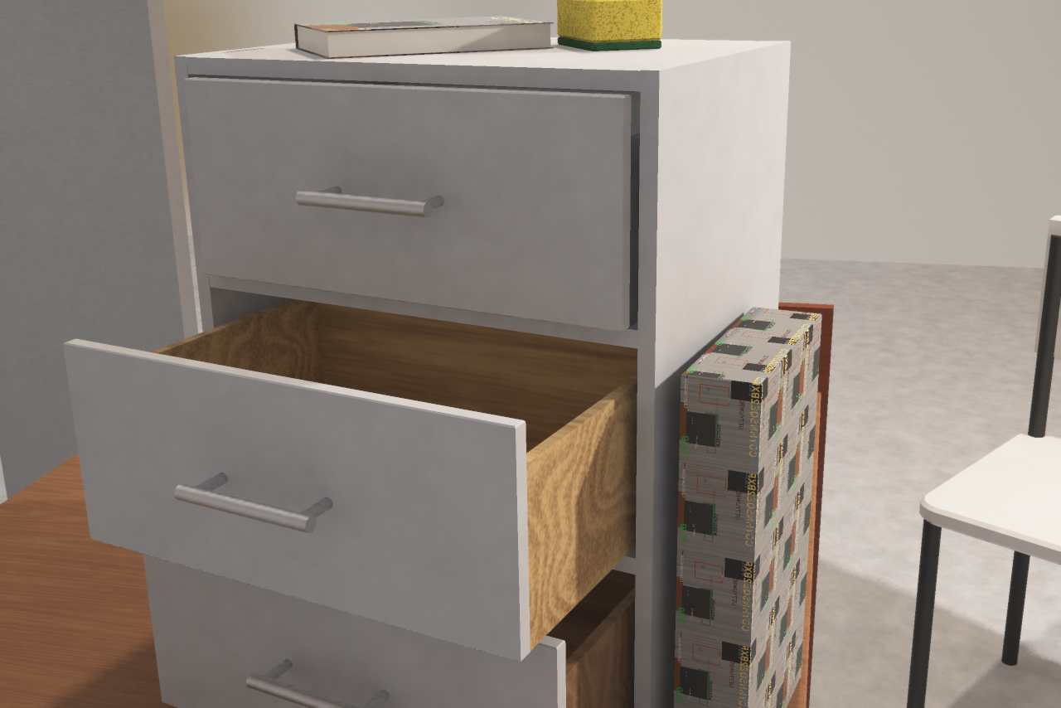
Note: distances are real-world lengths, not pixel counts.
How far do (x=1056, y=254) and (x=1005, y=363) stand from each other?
2.022 m

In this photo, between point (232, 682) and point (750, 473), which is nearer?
point (750, 473)

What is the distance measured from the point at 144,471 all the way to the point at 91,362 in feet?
0.276

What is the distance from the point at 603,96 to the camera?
76.8 centimetres

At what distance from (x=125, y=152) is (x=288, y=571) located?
1.364 metres

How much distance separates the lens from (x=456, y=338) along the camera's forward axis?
1.032 meters

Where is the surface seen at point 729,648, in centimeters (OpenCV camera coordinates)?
(14.0, 20.7, 86.0)

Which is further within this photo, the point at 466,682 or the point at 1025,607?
the point at 1025,607

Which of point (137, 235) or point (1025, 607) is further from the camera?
point (1025, 607)

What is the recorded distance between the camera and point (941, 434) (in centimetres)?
338.8

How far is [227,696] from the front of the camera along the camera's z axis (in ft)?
3.145

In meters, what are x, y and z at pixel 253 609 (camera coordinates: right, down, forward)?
(-0.207, 0.191, 0.915)

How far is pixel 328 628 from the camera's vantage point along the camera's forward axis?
882mm

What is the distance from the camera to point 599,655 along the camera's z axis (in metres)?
0.855

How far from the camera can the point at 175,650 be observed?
974 mm

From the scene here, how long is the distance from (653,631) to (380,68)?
1.462ft

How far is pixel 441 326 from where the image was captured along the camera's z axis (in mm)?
1036
